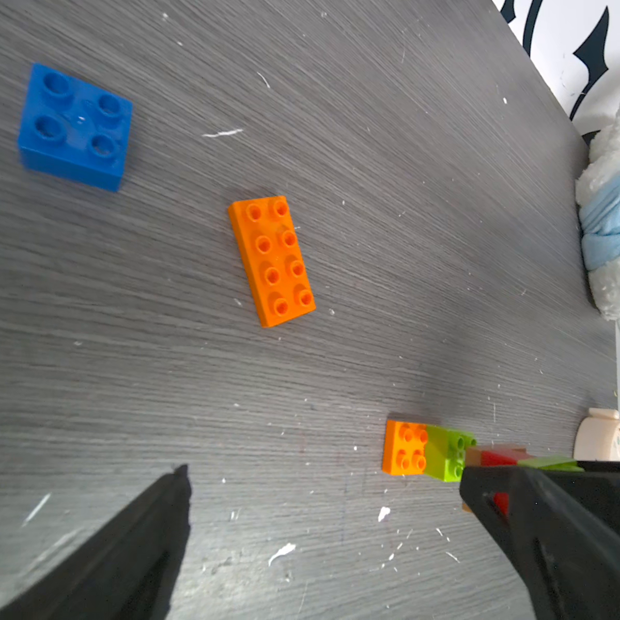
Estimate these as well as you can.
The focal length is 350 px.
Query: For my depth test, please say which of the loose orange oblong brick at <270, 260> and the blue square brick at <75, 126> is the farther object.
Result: loose orange oblong brick
